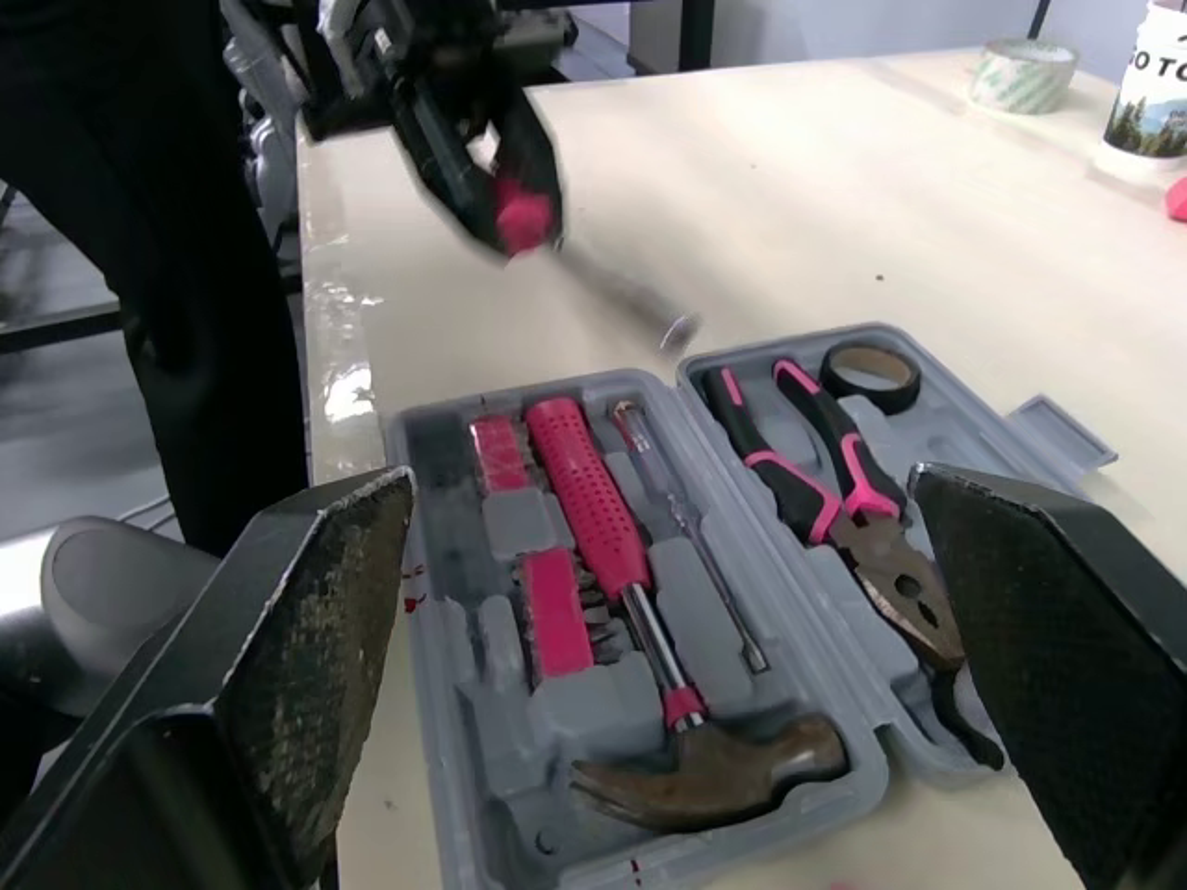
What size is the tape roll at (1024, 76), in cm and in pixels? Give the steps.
Actual span: about 7.3 cm
Endpoints: (978, 67), (1067, 85)
Span in the image = sqrt((1067 - 978)^2 + (85 - 67)^2) = 91 px
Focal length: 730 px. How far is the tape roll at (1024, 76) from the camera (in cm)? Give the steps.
Depth = focal length * actual span / span in the image = 730 * 7.3 / 91 = 58.6 cm
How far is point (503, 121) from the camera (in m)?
0.26
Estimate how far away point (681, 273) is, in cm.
40.7
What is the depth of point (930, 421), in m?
0.30
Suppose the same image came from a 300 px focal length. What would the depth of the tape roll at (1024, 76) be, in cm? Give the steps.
Depth = focal length * actual span / span in the image = 300 * 7.3 / 91 = 24.1 cm
